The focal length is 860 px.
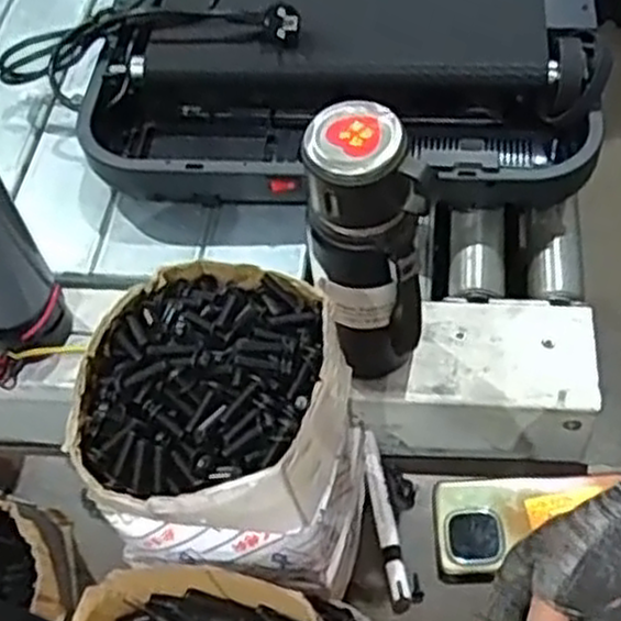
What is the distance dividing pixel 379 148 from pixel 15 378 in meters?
0.380

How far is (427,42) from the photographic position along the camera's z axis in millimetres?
1450

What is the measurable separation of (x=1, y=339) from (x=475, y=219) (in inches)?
16.47

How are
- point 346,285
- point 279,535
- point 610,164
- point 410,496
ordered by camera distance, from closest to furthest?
1. point 279,535
2. point 346,285
3. point 410,496
4. point 610,164

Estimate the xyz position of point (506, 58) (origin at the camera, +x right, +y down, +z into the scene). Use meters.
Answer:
(0.335, -0.429, 1.454)

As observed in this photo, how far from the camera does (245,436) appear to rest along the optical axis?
1.548ft

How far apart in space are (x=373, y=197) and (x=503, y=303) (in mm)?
238

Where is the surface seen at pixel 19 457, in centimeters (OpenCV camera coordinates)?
(-25.2, 12.8, 76.7)

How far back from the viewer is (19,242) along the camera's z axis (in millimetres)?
676

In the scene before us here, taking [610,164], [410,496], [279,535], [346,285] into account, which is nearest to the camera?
[279,535]

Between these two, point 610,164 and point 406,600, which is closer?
point 406,600

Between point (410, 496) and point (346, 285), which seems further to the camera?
point (410, 496)

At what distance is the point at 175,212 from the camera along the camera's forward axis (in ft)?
2.683

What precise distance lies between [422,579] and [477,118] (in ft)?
1.418

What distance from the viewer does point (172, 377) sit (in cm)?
49.8

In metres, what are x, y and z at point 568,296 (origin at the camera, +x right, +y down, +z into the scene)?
(0.224, -0.012, 0.734)

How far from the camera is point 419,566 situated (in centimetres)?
66.6

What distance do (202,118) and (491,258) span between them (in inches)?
12.50

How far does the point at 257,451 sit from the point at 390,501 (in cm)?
25.8

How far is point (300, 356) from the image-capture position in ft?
1.628

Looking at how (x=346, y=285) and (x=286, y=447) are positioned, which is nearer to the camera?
(x=286, y=447)

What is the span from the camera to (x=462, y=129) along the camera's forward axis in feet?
2.705

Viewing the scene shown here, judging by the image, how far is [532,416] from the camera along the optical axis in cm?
68.1
